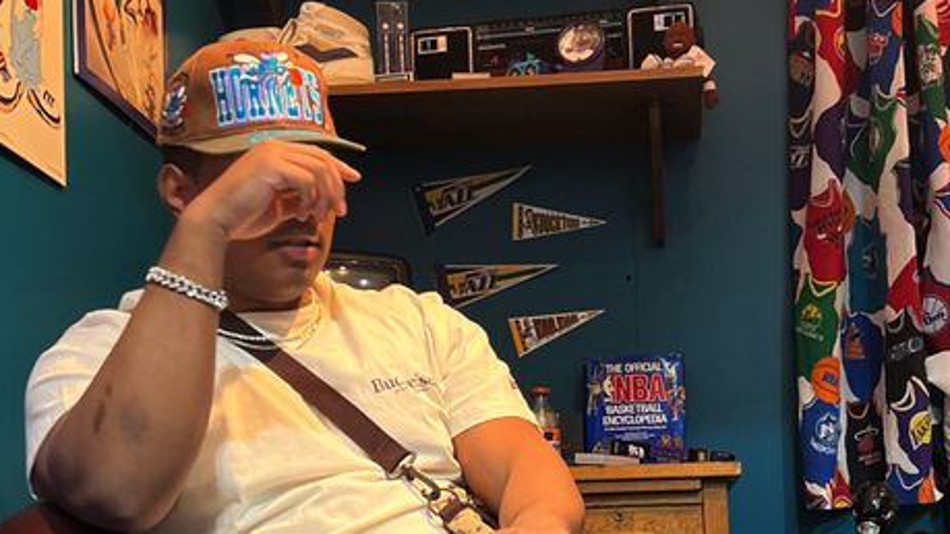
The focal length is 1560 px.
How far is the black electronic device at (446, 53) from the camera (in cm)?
332.8
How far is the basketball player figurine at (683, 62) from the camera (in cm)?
323.0
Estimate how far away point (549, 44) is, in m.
3.35
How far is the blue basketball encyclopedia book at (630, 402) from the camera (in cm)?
342.0
